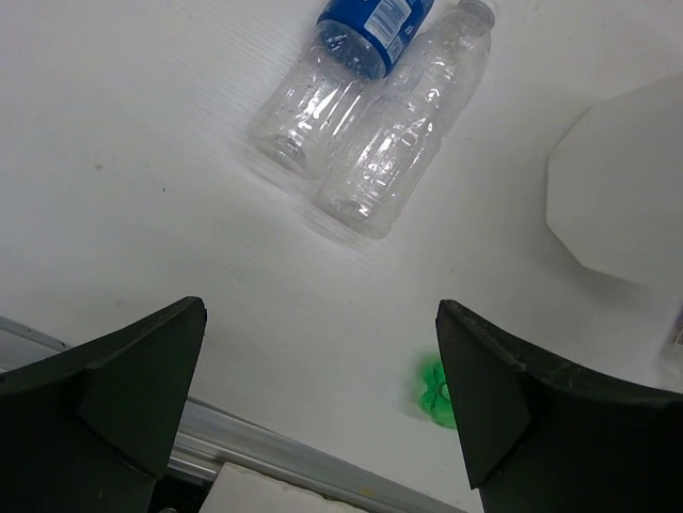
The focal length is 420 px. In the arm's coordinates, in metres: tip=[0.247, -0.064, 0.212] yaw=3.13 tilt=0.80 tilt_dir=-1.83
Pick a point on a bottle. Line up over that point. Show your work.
Bottle: pixel (368, 184)
Where the gripper would land: (268, 253)
Offset right in the picture ≈ 0.067 m
Offset up in the picture ≈ 0.054 m
Picture right, in the arm's axes = (cos(yaw), sin(yaw)) = (cos(3.13), sin(3.13)) = (-1.000, 0.012)
Picture up, in the arm's axes = (-sin(yaw), cos(yaw)) = (-0.012, -1.000)
Move = offset right × picture right + offset up × picture up = 0.067 × (-1.000, 0.012) + 0.054 × (-0.012, -1.000) = (-0.068, -0.053) m
New position = tip + move = (0.247, -0.064) + (-0.068, -0.053) = (0.179, -0.117) m
Length of the move = √((-0.068)² + (-0.053)²) = 0.086 m
Lined up to begin with (within 0.02 m)? 0.086 ≥ 0.02, so no
